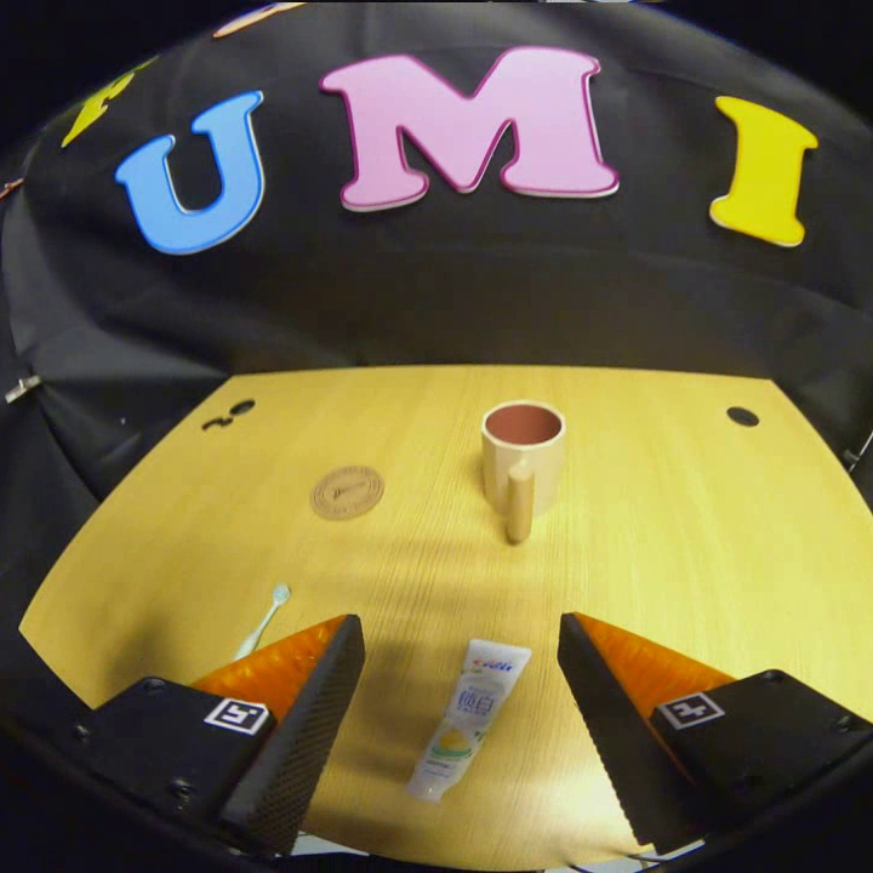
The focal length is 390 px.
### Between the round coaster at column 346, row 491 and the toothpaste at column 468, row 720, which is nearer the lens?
The toothpaste is nearer the lens.

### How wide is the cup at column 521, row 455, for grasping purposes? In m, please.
0.070 m wide.

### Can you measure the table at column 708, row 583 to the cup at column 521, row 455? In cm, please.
Around 21.6 cm, point to point.

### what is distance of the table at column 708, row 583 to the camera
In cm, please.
26.9 cm, roughly.

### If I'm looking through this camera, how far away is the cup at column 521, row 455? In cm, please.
Approximately 32.5 cm.

